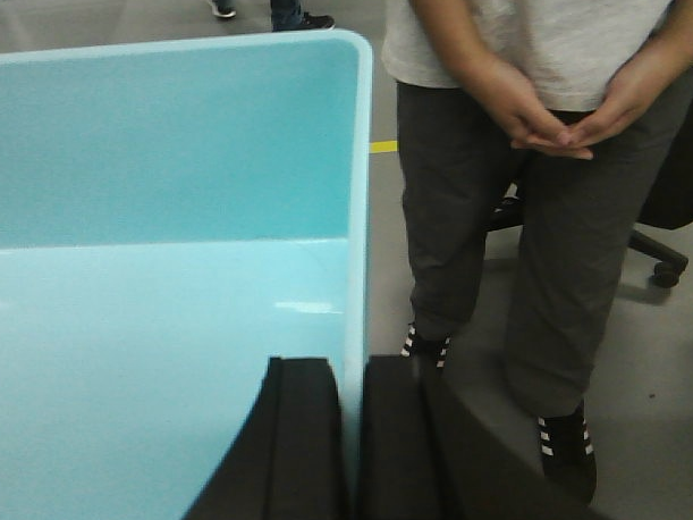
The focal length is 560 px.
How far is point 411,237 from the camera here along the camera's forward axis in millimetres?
985

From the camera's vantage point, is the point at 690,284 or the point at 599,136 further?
the point at 690,284

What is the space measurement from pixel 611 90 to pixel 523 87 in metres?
0.086

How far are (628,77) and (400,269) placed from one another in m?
0.912

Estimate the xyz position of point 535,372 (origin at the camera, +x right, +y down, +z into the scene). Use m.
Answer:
(0.334, 0.199, 1.010)

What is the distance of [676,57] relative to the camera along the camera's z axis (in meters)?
0.569

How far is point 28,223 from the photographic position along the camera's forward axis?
0.272 meters

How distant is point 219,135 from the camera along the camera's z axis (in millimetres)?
213

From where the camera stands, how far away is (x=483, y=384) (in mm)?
1221

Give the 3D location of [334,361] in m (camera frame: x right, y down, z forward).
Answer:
(-0.006, 0.046, 0.255)

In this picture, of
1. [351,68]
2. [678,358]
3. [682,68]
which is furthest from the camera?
[678,358]

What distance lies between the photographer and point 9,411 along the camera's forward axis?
0.248 m

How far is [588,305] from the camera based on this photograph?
0.859m

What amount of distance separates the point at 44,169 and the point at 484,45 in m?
0.500

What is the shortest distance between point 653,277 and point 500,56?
3.072 feet

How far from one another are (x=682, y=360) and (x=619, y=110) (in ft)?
2.828

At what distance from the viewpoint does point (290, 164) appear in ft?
0.709

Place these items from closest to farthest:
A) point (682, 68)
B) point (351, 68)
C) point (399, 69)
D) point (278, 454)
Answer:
point (278, 454), point (351, 68), point (682, 68), point (399, 69)

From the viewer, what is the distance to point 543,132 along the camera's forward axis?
1.956ft

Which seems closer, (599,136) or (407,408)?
(407,408)

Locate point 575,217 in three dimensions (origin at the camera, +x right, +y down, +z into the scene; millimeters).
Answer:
(300, -56, 745)

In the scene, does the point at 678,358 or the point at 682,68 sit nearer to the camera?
the point at 682,68

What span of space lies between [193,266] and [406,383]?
16.8 cm
